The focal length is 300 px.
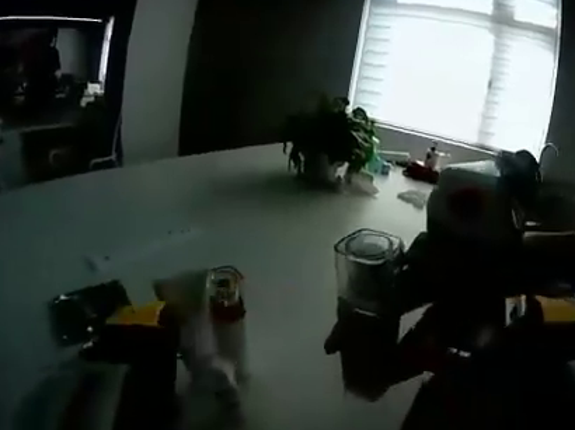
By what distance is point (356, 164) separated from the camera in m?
1.126

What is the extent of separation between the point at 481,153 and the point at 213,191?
2.055 metres

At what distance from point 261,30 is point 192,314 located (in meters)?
3.251

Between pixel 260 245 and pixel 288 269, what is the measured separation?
10.8cm

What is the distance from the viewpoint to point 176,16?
7.623 ft

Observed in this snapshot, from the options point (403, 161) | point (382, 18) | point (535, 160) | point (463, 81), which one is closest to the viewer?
point (535, 160)

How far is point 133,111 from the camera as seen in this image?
2484mm

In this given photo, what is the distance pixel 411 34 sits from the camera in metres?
1.994

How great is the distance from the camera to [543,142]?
1.556 m

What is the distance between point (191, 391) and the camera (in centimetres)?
32.5

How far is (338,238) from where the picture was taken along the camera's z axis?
758mm

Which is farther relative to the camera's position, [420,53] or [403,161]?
[420,53]

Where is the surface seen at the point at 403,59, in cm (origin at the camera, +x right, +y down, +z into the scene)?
(94.5, -131.3, 211.3)

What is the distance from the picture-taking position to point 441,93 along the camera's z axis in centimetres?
201.8

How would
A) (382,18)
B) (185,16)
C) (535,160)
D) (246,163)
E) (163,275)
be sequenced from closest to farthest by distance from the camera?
(535,160) → (163,275) → (246,163) → (382,18) → (185,16)

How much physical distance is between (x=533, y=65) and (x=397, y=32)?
1213mm

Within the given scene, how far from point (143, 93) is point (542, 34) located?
3.571m

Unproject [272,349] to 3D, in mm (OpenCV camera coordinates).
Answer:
(-30, 202, 414)

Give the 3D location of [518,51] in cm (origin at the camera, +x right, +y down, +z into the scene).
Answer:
(173.2, -123.1, 149.0)

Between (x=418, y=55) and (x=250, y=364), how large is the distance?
251.0cm

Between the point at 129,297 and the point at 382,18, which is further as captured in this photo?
the point at 382,18

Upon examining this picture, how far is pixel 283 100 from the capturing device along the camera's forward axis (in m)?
2.838
